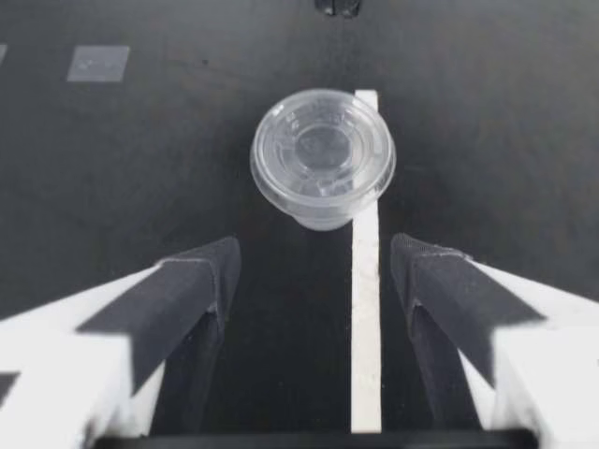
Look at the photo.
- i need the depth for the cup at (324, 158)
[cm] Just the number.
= 18.8
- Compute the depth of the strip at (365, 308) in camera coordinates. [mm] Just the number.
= 196
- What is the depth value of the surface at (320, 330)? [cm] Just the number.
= 19.3
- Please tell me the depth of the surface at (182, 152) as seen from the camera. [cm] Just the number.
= 22.6
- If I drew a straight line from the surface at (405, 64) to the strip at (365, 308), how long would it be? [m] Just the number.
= 0.107
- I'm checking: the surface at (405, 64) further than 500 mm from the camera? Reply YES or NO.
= NO
